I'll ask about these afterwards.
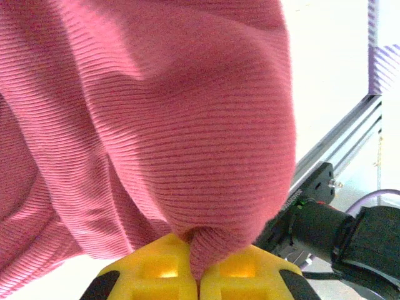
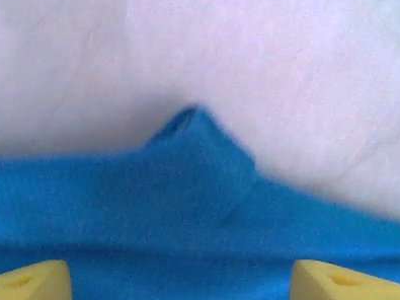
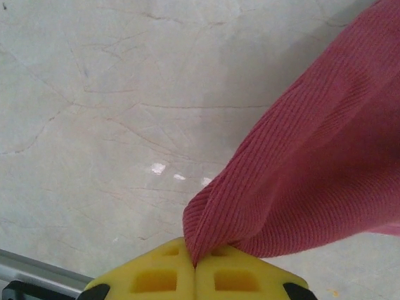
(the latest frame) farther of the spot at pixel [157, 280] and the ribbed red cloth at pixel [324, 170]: The ribbed red cloth at pixel [324, 170].
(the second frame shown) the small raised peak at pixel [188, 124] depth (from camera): 109 millimetres.
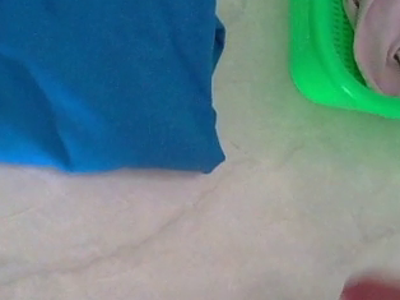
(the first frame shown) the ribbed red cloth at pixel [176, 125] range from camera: 75 millimetres.
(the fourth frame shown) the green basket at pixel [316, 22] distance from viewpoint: 384 millimetres.
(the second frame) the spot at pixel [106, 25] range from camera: 97 millimetres.
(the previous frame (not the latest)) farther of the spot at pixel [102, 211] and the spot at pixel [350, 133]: The spot at pixel [102, 211].
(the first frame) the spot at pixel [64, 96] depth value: 116 millimetres.
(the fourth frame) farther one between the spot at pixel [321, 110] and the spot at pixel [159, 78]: The spot at pixel [321, 110].
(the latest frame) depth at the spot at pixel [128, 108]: 367 millimetres.
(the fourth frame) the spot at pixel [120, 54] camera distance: 380 millimetres.
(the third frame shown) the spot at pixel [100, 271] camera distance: 229 millimetres.
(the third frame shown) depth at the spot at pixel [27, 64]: 182 millimetres.
